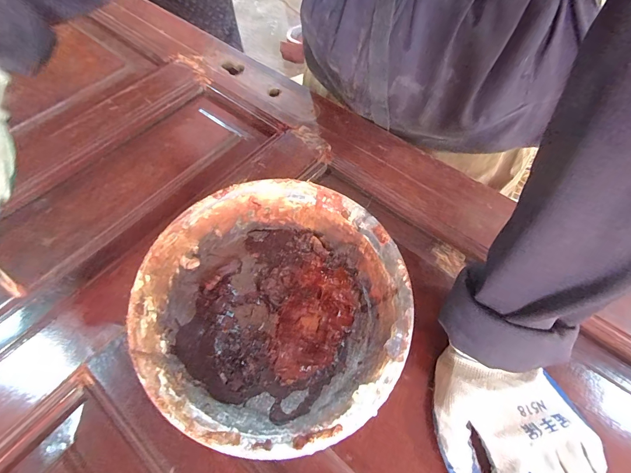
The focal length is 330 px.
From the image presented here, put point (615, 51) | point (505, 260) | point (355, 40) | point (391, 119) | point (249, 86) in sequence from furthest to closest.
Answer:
1. point (249, 86)
2. point (391, 119)
3. point (355, 40)
4. point (505, 260)
5. point (615, 51)

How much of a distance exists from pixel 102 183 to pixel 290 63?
5.054ft

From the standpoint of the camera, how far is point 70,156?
42.6cm

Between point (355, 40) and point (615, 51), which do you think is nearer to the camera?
point (615, 51)

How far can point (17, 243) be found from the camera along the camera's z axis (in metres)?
0.357

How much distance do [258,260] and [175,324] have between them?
0.302 ft

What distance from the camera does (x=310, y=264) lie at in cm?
32.4

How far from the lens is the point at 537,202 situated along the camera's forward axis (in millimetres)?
170

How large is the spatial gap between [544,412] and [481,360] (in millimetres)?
67

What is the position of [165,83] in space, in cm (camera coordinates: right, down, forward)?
(-22.8, -23.3, 49.4)

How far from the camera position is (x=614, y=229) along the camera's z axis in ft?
0.485

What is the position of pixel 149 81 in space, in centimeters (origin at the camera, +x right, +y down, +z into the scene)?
(-25.3, -23.5, 49.3)

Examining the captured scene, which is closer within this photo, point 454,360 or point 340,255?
point 454,360

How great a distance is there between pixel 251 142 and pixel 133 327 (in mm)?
288

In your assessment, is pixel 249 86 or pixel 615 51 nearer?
pixel 615 51

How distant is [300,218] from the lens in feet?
1.068

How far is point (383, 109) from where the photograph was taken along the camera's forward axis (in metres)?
0.409

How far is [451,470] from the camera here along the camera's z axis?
24.8 centimetres

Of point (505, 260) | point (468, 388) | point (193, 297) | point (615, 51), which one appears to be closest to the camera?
point (615, 51)

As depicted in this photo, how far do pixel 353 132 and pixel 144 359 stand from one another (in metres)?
0.351

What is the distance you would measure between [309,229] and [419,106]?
202mm

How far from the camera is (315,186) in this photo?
0.973 feet

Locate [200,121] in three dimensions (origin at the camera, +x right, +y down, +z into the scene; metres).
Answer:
(-0.165, -0.166, 0.468)
